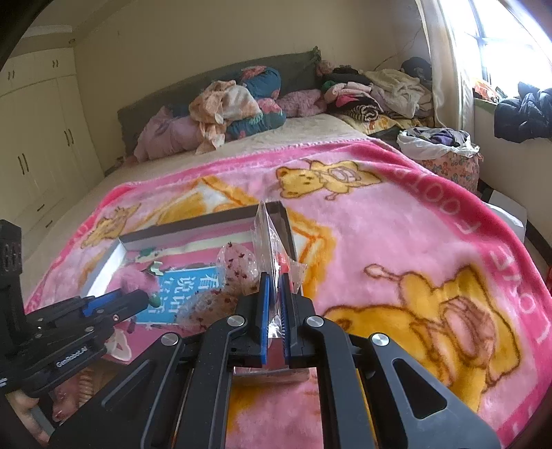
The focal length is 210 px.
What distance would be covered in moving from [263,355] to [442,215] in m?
0.318

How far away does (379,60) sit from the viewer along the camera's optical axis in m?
1.441

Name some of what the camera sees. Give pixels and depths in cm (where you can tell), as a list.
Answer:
- pink bear-print blanket [396,241]: 23.2 cm
- clear plastic packet [271,235]

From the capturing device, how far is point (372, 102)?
117.9cm

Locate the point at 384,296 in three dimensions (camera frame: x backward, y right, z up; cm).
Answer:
(-17.7, 10.6, -6.7)

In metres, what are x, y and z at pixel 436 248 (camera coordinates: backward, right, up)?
(-0.203, 0.199, -0.026)

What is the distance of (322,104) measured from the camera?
1.404 meters

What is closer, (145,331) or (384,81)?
(145,331)

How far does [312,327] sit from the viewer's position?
74 millimetres

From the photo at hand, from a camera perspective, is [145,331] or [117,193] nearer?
[145,331]

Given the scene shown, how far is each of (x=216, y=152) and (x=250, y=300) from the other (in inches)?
35.59

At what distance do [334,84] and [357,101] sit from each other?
242 mm

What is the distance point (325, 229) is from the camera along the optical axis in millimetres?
281

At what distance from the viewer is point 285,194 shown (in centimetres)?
38.8

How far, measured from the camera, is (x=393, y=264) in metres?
0.205

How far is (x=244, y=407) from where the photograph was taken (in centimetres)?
11.8

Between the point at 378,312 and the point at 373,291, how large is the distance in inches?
1.01

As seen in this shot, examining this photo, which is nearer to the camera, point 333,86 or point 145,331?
point 145,331
